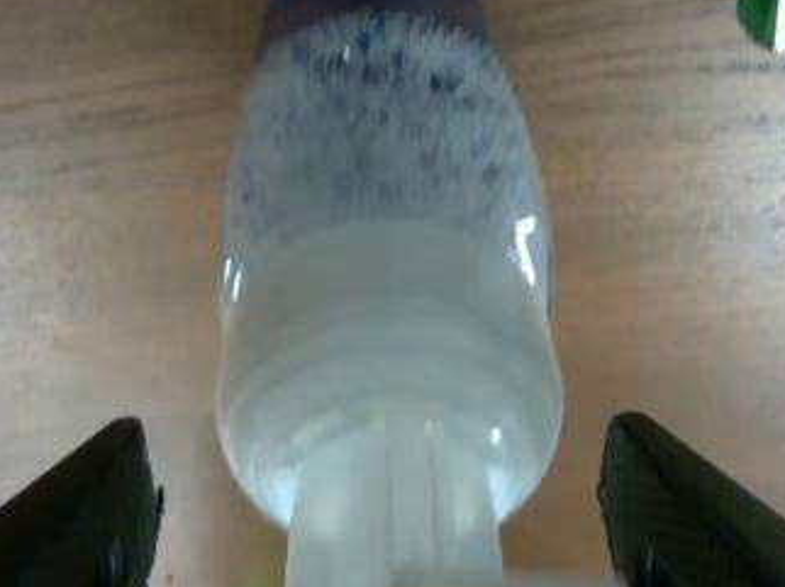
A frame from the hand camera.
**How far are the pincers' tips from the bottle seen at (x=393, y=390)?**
About 19 mm straight-line.

